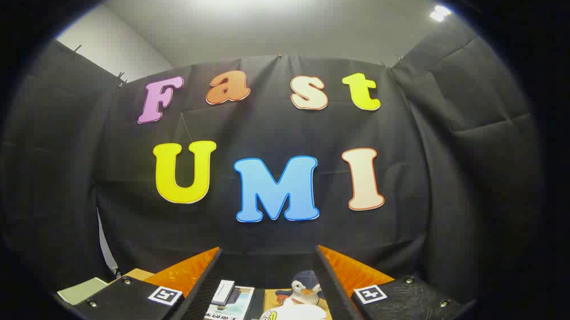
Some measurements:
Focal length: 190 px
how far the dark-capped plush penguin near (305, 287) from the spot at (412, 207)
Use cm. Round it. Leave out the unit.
65

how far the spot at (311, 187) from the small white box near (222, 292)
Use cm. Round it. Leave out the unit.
58

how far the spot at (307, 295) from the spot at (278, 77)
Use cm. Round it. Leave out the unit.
108

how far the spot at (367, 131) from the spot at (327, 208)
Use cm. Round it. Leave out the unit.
46

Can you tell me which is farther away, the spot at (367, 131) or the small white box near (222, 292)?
spot at (367, 131)

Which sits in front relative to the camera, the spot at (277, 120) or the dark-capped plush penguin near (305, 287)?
dark-capped plush penguin near (305, 287)

